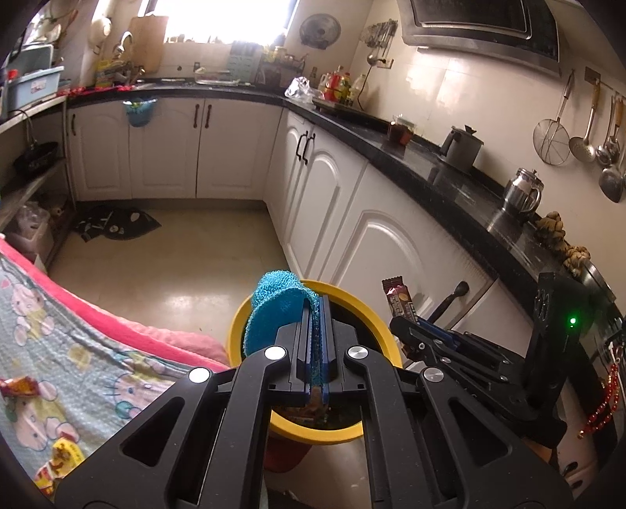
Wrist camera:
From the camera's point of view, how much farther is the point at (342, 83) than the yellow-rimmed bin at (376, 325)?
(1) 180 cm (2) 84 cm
2
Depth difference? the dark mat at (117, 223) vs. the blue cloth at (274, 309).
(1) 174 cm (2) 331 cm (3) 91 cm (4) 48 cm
3
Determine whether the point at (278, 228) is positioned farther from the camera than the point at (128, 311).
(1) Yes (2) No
1
